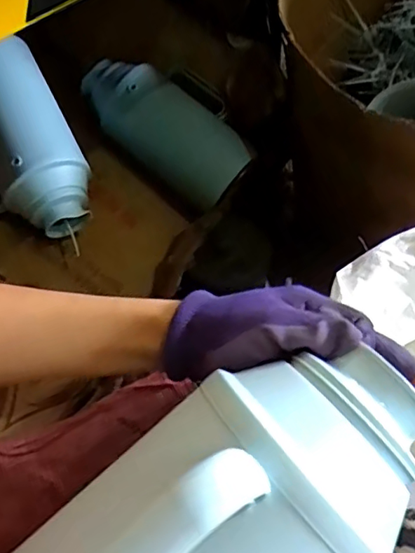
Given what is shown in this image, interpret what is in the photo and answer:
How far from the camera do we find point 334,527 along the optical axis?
0.284 meters

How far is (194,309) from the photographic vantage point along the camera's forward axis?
1.195 feet

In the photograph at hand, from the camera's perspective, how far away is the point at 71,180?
85.4 cm

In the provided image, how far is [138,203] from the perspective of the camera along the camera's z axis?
1.000m

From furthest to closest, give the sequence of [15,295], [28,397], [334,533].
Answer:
[28,397]
[15,295]
[334,533]

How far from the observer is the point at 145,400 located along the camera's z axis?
1.427ft

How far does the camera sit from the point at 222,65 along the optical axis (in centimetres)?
92.9

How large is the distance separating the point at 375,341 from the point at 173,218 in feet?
2.262

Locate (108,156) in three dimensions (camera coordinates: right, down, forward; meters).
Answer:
(-0.180, -0.218, 0.984)

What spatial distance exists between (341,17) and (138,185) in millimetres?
547

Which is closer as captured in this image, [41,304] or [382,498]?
[382,498]

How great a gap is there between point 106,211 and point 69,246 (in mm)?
99

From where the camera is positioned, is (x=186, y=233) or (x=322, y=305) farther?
(x=186, y=233)

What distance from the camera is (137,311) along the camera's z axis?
37.2cm

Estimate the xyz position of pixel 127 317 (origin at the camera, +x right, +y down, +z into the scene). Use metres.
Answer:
(-0.055, 0.028, 0.371)

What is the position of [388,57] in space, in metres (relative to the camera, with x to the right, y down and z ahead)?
(0.348, -0.422, 1.066)

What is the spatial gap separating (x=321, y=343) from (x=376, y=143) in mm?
445

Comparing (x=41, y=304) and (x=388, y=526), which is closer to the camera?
(x=388, y=526)

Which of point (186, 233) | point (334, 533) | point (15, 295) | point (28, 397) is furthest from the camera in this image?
point (186, 233)

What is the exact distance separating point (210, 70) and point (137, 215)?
28.4 centimetres

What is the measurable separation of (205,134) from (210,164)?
5.4 cm

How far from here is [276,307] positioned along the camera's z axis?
0.352m

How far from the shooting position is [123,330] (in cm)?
37.0
